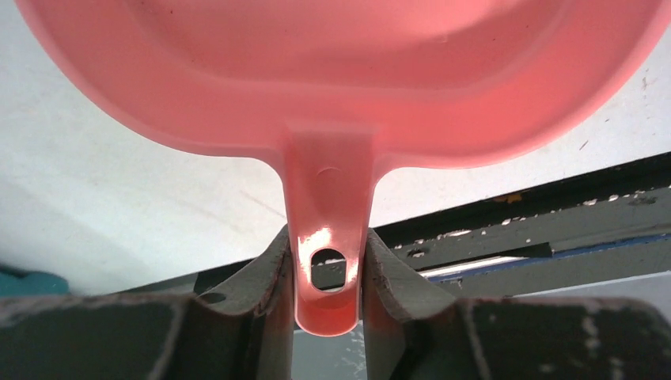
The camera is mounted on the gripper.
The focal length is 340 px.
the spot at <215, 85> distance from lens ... 10.0 centimeters
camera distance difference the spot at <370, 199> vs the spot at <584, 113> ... 2.5 centimeters
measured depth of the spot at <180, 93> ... 9.6 centimeters
